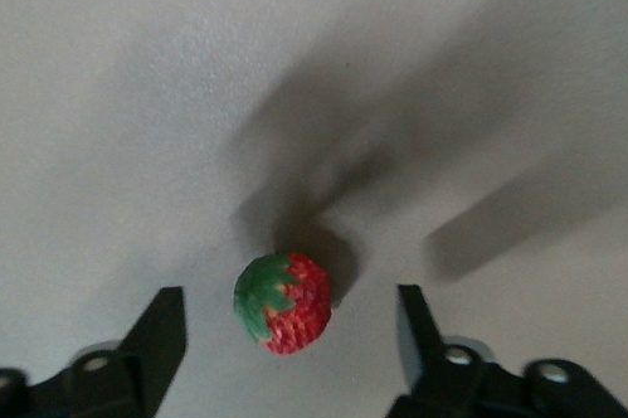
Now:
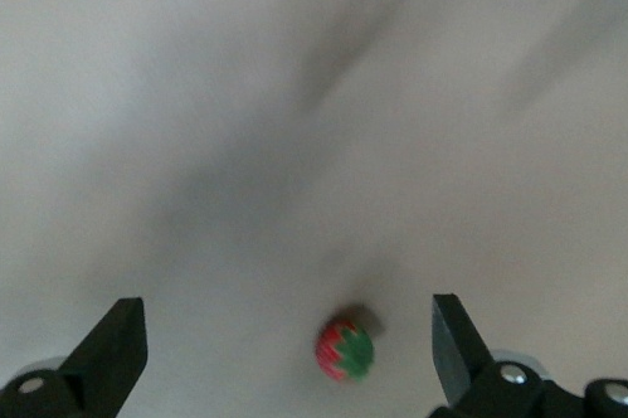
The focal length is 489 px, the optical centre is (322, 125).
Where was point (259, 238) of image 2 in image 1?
[167, 84]
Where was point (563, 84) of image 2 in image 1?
out of view
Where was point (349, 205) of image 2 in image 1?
[315, 24]
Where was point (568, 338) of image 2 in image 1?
out of view
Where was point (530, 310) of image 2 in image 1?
[623, 255]
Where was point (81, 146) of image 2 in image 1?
out of view
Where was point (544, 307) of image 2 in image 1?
out of view
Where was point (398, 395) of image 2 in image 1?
[383, 385]
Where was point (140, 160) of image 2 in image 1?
out of view
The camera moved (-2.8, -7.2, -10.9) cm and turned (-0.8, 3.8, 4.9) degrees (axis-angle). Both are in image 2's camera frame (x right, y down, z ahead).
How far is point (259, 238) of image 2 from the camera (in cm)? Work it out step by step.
Same point in image 1: (167, 84)
Lens distortion: small
With the camera's turn undone = (167, 84) rotated by (0.8, -3.8, -4.9) degrees = (127, 91)
Shift in y = 91 − 238 = -147 px
Pixels from centre = 91 − 125 = -34 px
Depth = (focal length × move down − pixels from centre × move ahead) ÷ shift = (489 × (-7.2) − (-34) × (-10.9)) ÷ (-147) = (-3520.8 − 370.6) ÷ (-147) = -3891.4 ÷ (-147) = 26.5 cm
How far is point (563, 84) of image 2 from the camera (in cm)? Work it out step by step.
Same point in image 1: out of view, so can't triangulate
Estimated depth ≈ 21.6 cm
